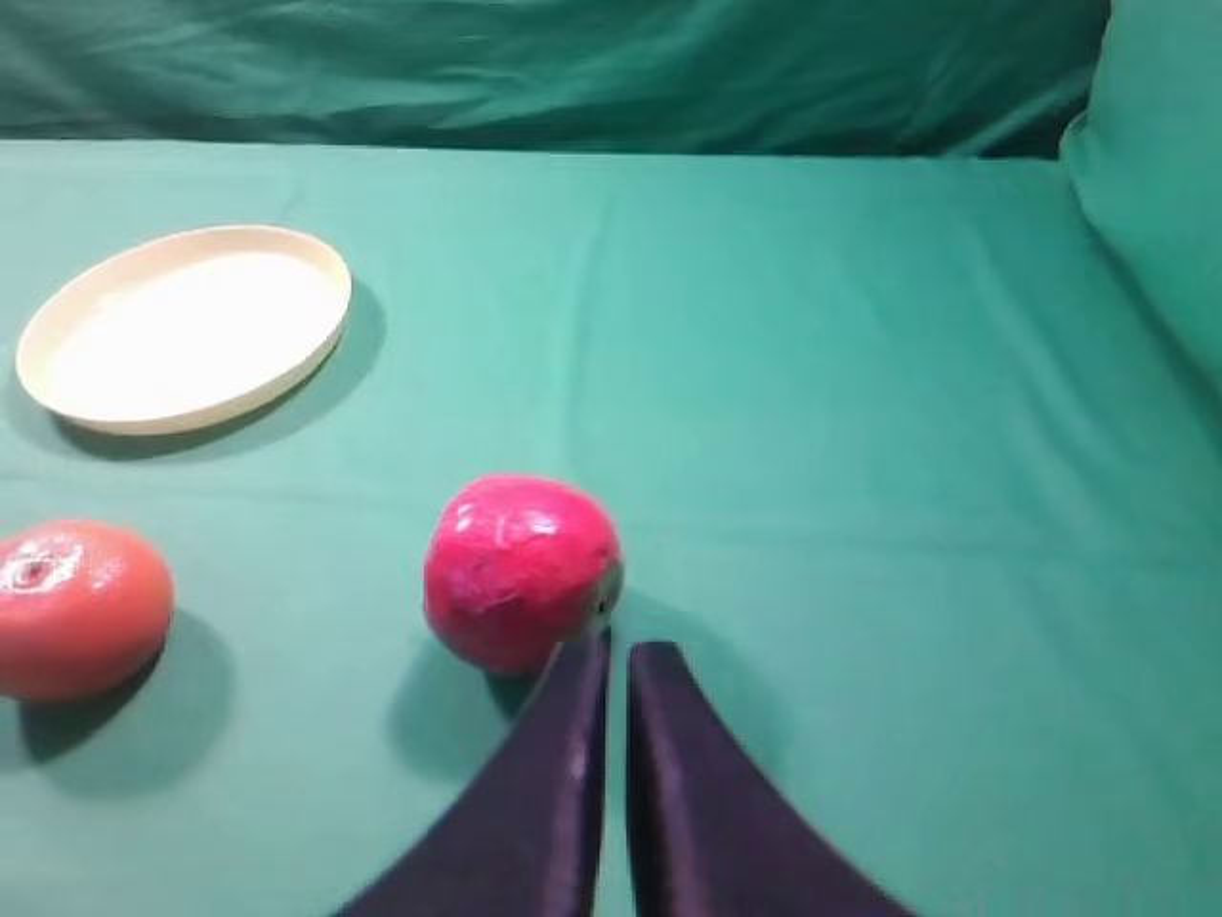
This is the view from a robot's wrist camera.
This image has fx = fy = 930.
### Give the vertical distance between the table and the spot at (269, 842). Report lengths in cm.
0.0 centimetres

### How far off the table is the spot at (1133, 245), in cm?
2.1 centimetres

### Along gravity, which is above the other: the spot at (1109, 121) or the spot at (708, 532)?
the spot at (1109, 121)

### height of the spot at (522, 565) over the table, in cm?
7.2 centimetres

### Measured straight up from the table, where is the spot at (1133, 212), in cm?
3.3 centimetres

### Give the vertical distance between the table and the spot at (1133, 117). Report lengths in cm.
6.8 centimetres

